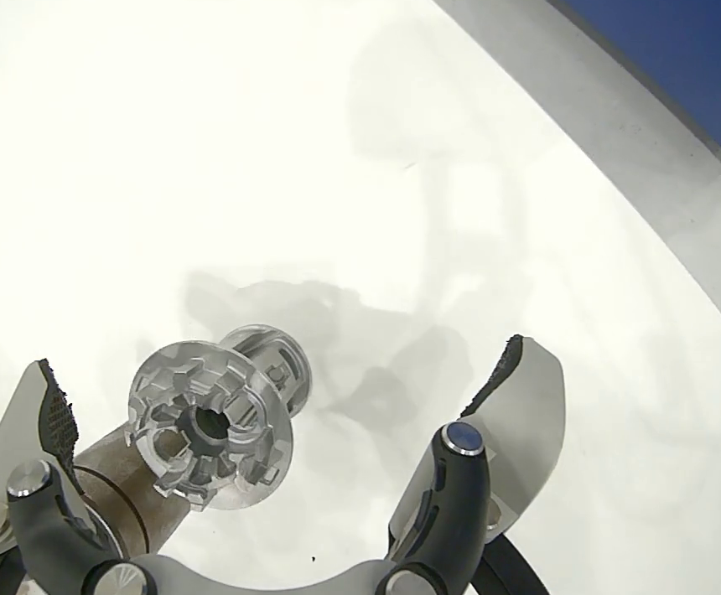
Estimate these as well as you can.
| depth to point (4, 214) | 18 cm |
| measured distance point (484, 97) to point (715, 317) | 10 cm |
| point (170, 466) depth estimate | 11 cm |
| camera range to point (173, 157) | 16 cm |
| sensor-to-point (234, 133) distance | 15 cm |
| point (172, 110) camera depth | 16 cm |
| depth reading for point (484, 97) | 14 cm |
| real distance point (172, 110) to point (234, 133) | 3 cm |
